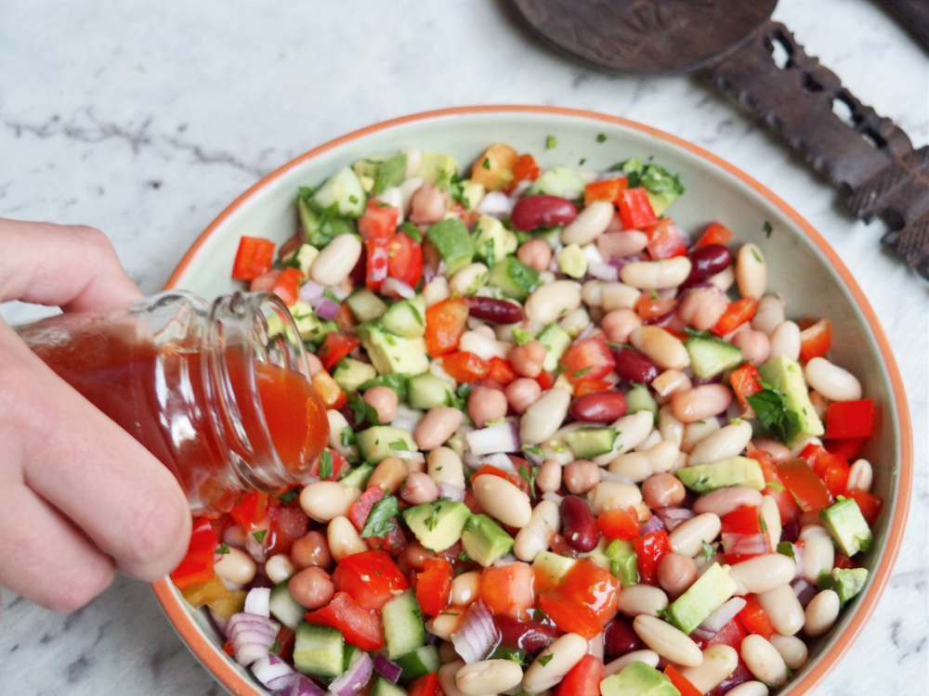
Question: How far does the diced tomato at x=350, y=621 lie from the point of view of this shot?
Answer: 11.5 in.

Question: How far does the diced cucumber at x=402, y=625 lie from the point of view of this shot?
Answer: 11.6 in.

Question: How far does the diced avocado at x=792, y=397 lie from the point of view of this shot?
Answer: 12.8 in.

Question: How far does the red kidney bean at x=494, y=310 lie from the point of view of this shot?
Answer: 13.2 in.

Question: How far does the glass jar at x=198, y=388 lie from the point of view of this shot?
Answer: 10.1 in.

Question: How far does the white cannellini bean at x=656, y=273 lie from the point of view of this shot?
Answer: 13.6 in.

